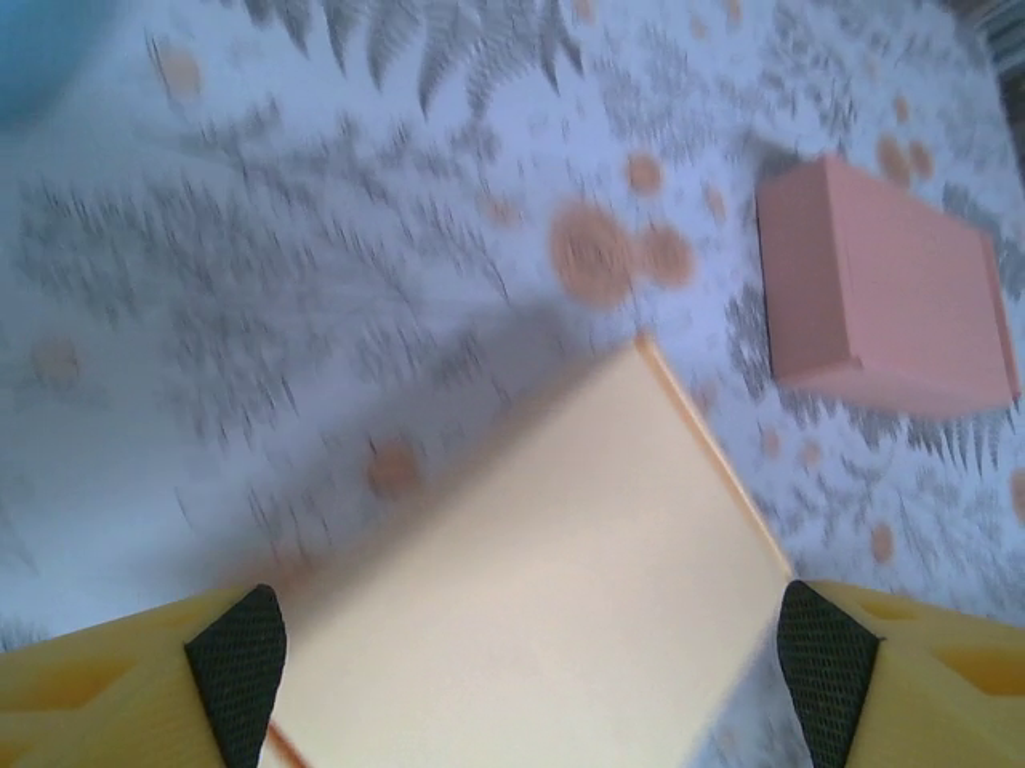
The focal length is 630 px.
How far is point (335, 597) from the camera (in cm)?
13.5
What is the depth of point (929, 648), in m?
0.07
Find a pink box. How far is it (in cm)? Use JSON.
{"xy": [884, 303], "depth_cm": 28.3}
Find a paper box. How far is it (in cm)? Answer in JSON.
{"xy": [564, 608], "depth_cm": 16.1}
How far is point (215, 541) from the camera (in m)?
0.16
